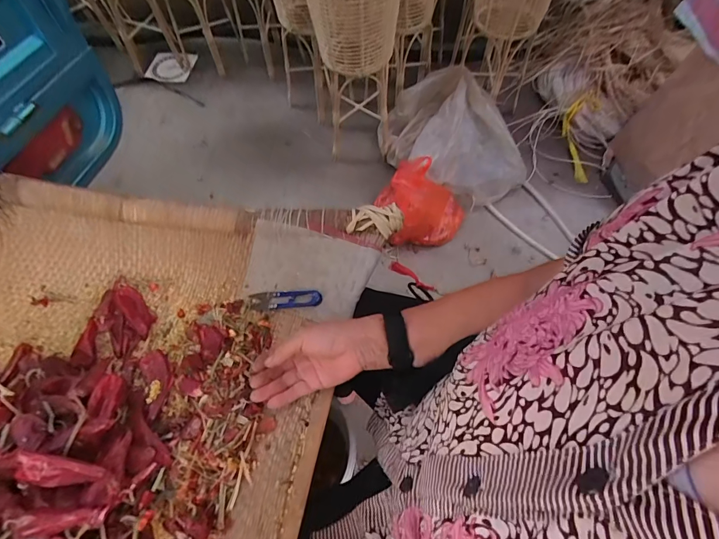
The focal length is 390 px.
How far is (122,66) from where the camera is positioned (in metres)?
1.554

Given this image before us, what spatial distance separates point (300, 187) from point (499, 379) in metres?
1.351

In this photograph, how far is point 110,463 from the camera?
440mm

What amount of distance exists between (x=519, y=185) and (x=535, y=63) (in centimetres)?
102.4

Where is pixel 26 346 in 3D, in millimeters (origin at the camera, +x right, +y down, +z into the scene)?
(-486, 113, 573)

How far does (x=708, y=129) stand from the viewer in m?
1.215

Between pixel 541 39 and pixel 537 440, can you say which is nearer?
pixel 537 440

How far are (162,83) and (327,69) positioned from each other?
85.2 cm

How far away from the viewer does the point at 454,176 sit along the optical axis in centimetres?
132.4

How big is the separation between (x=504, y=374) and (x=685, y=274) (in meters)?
0.117

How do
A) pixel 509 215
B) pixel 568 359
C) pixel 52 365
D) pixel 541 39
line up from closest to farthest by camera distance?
pixel 568 359 → pixel 52 365 → pixel 509 215 → pixel 541 39

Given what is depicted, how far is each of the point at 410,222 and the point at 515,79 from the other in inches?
37.52

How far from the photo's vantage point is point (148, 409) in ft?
1.620

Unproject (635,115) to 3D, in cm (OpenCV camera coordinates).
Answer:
(96.6, -54.1, 137.9)

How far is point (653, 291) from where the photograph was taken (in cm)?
21.4

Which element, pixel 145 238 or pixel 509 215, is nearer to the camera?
pixel 145 238

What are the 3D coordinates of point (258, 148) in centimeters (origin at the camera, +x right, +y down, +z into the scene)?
(-37.5, -45.2, 146.3)

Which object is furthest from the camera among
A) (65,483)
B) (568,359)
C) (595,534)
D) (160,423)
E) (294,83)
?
(294,83)

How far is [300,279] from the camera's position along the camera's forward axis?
56.0cm

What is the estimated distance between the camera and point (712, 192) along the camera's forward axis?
0.208 m

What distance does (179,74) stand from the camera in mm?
1629

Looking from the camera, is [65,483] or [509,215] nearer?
[65,483]

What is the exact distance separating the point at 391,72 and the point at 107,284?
1.362 metres
